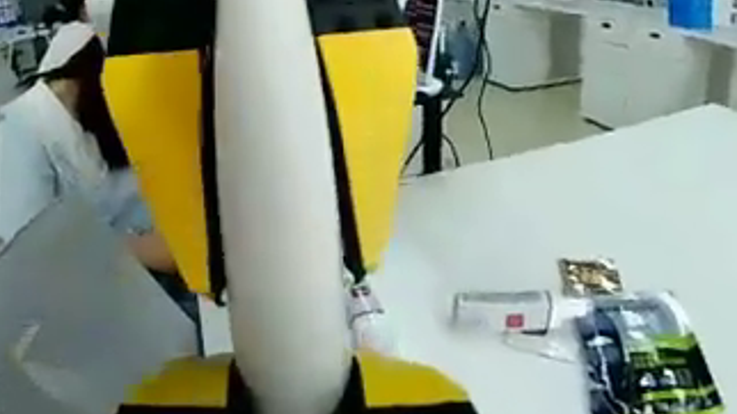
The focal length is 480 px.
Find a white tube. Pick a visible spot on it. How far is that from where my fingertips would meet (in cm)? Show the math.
Where the fingertips would meet: pixel (340, 342), depth: about 12.8 cm
White tube: pixel (273, 140), depth: about 8.3 cm
Ahead = object depth - fingertip depth = 8.3 - 12.8 = -4.5 cm
Right of the fingertips: about -1.6 cm
Down from the fingertips: about -5.6 cm
Distance = sqrt(ahead^2 + right^2 + down^2) = sqrt((-4.5)^2 + (-1.6)^2 + (-5.6)^2) = 7.4 cm
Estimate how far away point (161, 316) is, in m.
0.373
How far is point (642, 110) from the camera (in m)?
2.247
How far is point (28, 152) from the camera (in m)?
0.638
